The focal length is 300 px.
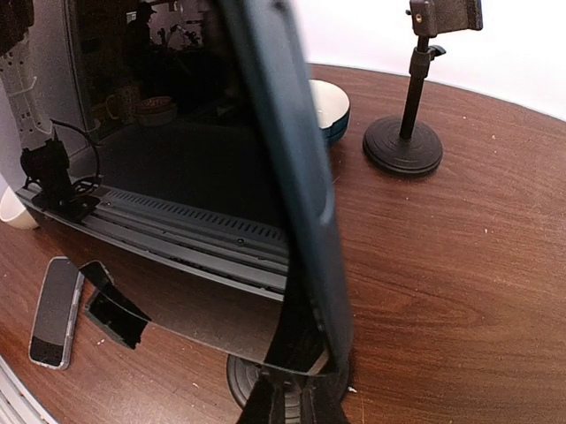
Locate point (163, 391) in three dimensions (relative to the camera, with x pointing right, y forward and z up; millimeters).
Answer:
(-122, 239, -178)

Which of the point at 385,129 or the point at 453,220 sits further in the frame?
the point at 385,129

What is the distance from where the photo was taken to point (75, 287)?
0.303m

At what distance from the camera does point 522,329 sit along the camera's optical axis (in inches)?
9.04

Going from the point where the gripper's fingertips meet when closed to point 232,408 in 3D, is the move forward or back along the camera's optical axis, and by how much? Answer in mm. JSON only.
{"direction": "forward", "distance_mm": 136}

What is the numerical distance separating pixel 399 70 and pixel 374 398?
55.0 cm

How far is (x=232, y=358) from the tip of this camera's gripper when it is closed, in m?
0.183

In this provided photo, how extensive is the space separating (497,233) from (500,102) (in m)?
0.311

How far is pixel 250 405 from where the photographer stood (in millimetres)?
64

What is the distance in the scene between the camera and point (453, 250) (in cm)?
29.4

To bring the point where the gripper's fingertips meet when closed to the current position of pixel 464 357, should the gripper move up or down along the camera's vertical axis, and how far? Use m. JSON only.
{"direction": "down", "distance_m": 0.086}

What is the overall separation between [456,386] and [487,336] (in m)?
0.061

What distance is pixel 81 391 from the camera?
9.29 inches

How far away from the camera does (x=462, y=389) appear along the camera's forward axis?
211 millimetres

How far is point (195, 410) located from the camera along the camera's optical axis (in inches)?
8.99

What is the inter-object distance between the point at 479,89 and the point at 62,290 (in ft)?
2.518

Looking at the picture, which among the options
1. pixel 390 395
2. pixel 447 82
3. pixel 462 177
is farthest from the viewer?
pixel 447 82

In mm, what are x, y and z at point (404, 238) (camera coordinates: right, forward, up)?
(128, 310, -32)

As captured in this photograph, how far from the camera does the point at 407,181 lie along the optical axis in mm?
355

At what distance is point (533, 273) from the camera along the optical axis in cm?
26.0

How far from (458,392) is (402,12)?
56.6cm

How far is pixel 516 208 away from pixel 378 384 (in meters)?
0.280

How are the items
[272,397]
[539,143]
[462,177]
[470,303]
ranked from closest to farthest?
[272,397] → [470,303] → [462,177] → [539,143]

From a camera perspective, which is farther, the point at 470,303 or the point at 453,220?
the point at 453,220

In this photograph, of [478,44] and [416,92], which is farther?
[478,44]

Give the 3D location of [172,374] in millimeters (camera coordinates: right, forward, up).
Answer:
(-112, 250, -162)

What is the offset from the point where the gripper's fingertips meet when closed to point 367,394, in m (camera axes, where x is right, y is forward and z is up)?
(0.069, 0.133, -0.109)
